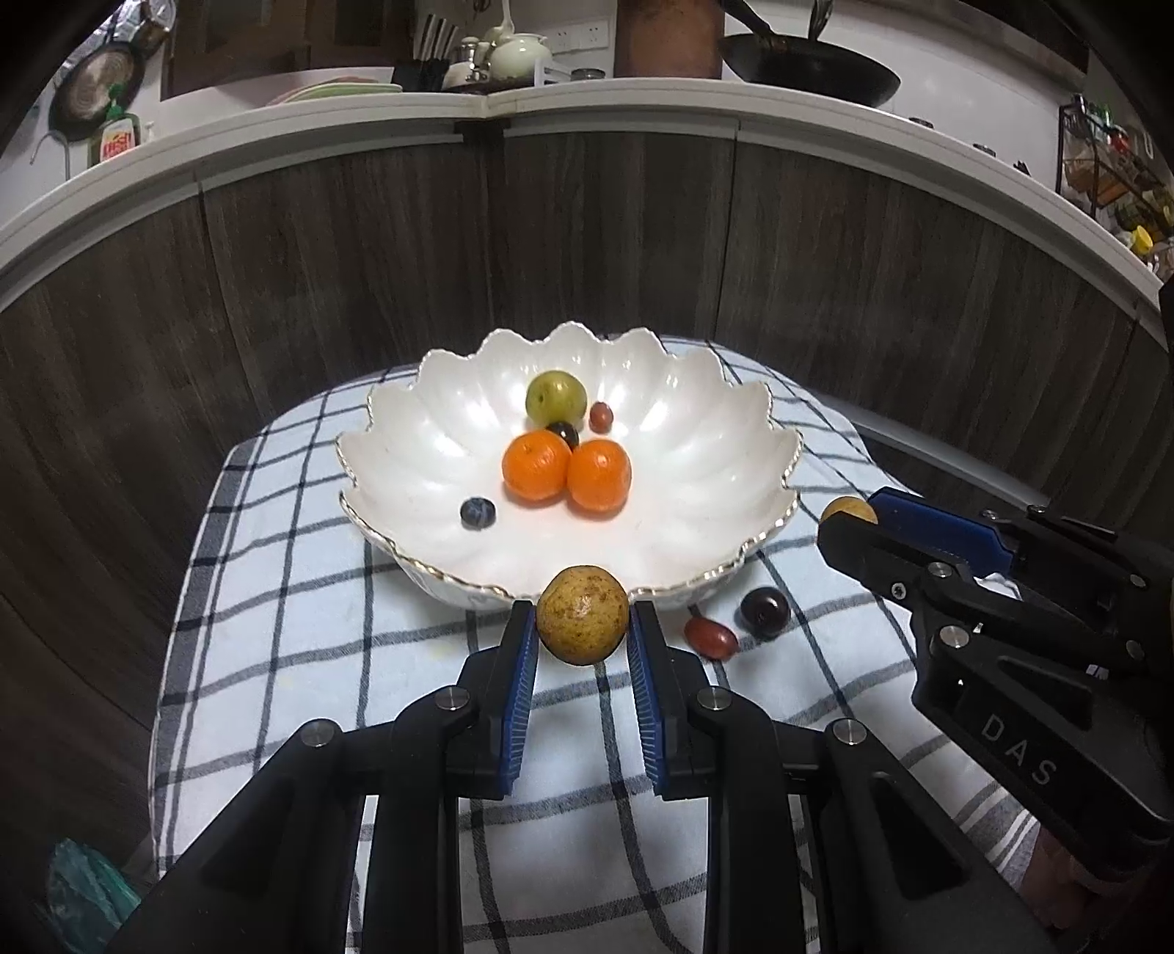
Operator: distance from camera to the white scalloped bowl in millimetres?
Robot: Around 329 millimetres.
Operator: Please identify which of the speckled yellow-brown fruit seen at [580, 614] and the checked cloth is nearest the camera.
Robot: The speckled yellow-brown fruit.
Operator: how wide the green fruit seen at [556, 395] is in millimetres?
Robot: Around 47 millimetres.
